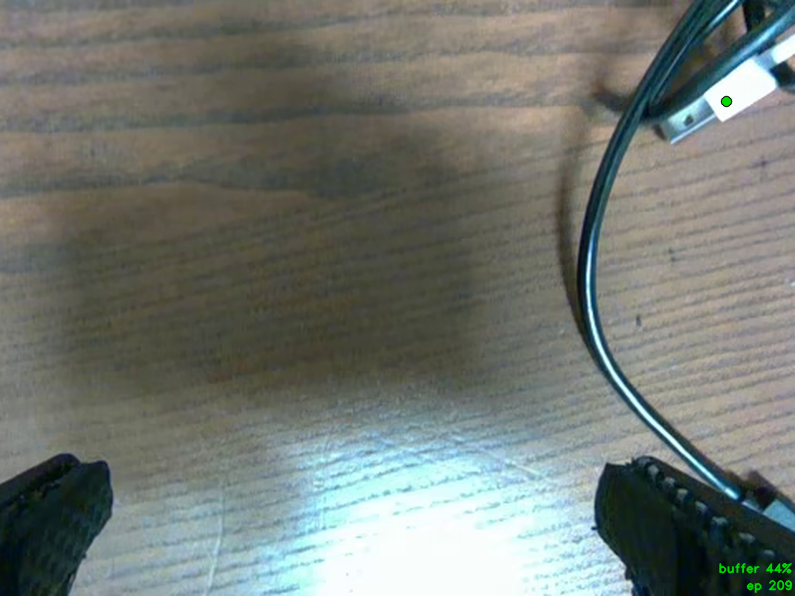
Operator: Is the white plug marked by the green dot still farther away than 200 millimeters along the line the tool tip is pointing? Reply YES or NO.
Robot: NO
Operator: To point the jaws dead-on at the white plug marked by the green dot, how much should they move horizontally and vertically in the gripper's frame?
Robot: 97 millimeters right and 57 millimeters up
